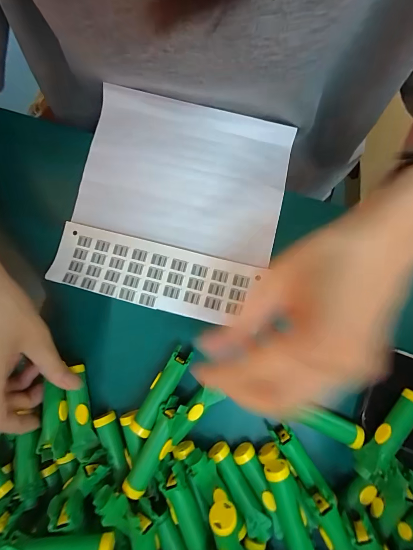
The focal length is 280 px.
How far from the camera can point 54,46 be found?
253 mm

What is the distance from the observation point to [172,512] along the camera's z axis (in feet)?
0.766

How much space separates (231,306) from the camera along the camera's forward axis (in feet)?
0.846

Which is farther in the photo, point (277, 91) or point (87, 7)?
point (277, 91)

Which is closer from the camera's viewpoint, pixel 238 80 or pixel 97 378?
pixel 238 80

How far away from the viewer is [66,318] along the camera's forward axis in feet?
0.936

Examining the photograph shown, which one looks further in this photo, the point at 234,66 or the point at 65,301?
the point at 65,301

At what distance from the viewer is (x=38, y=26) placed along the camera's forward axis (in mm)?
235

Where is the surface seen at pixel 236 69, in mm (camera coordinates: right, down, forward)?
(23, -154, 212)

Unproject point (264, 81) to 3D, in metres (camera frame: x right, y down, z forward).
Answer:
(0.045, -0.150, 0.220)

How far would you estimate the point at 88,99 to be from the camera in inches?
12.81

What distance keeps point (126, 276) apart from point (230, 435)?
0.182 metres

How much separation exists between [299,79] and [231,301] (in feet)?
0.606

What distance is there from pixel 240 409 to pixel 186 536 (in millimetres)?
106

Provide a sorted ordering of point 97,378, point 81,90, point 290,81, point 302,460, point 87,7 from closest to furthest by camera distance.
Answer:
1. point 87,7
2. point 290,81
3. point 302,460
4. point 97,378
5. point 81,90

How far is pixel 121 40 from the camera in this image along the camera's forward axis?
0.207m

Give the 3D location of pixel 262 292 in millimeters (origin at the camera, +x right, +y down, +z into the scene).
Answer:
(50, 15, 251)

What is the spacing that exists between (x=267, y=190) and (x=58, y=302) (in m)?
0.242

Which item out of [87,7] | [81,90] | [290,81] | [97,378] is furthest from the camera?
[81,90]

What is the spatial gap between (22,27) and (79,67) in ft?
0.162

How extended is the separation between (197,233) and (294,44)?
0.530 ft

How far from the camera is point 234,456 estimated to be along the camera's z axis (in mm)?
254

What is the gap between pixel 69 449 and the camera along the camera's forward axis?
25.6 centimetres
